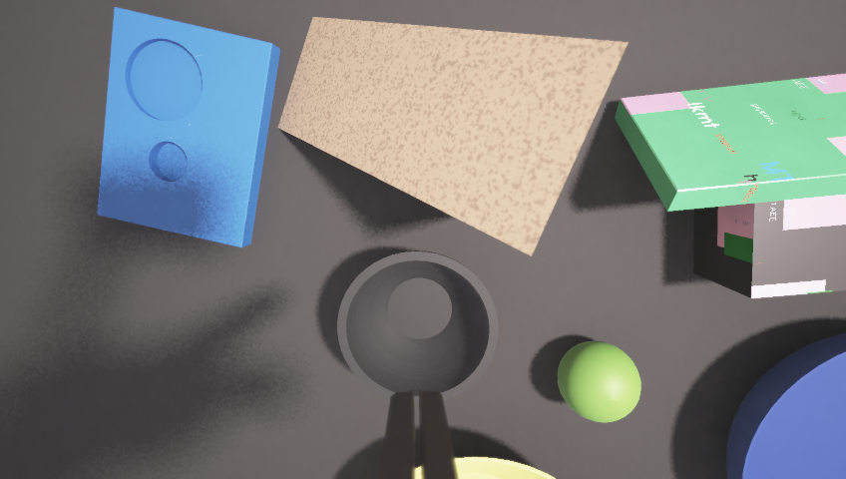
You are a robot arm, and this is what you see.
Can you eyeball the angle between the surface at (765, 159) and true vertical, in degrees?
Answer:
40 deg
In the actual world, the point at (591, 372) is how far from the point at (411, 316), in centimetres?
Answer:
10cm
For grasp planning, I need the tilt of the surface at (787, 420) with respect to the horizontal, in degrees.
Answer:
0 deg
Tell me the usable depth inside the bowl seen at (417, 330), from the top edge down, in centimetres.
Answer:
3cm
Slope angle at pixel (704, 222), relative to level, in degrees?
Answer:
90 deg
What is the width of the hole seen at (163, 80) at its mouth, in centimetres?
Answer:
4cm
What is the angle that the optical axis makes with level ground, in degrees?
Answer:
80 deg
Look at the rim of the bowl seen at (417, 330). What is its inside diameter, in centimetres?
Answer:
7cm
